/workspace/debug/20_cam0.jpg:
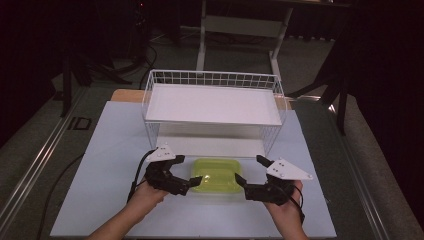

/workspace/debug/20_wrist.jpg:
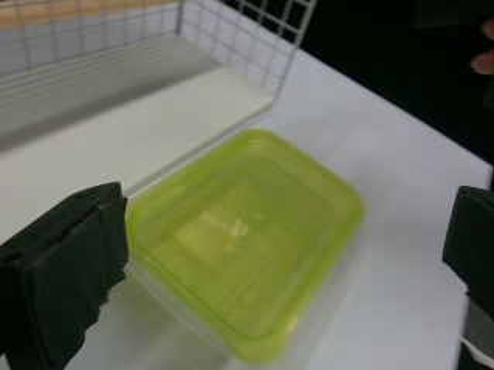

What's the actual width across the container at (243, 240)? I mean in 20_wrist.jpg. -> That'd be about 11.1 centimetres.
